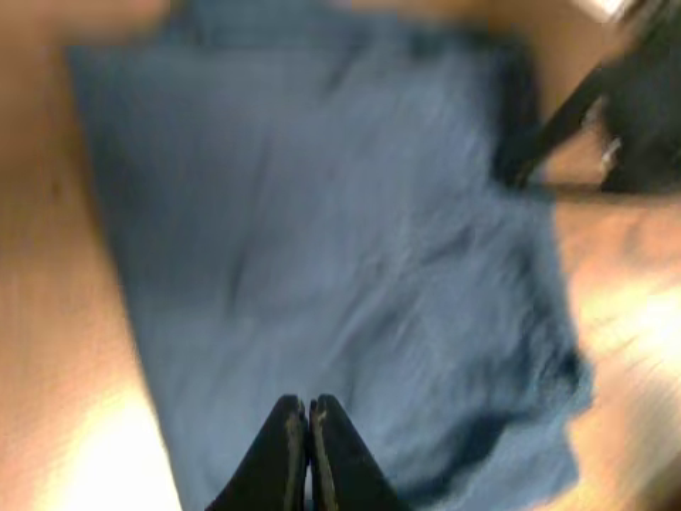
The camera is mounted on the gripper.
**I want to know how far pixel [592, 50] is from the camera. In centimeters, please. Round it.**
35 cm

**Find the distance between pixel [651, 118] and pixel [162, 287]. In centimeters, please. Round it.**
22 cm

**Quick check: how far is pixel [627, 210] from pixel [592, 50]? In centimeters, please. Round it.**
12 cm

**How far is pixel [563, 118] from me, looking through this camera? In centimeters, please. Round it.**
23 cm

